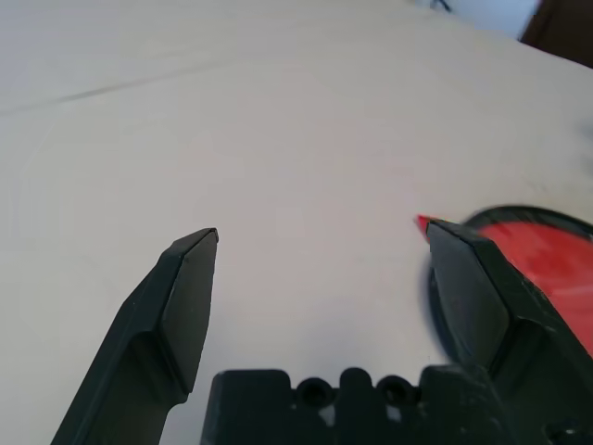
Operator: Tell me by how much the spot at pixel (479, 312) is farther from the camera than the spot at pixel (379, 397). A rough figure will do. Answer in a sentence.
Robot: The spot at pixel (479, 312) is farther from the camera than the spot at pixel (379, 397) by 3 cm.
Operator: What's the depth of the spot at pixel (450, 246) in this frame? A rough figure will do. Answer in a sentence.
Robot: The range from the camera to the spot at pixel (450, 246) is 11 cm.
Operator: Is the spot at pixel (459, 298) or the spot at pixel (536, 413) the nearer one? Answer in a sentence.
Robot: In this photo, of the spot at pixel (459, 298) and the spot at pixel (536, 413), the one closer to the camera is the spot at pixel (536, 413).
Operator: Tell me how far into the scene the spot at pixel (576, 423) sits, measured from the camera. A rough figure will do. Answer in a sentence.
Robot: From the lens, the spot at pixel (576, 423) is about 7 cm away.
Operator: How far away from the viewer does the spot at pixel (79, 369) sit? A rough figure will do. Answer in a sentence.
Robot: The spot at pixel (79, 369) has a depth from the camera of 17 cm.
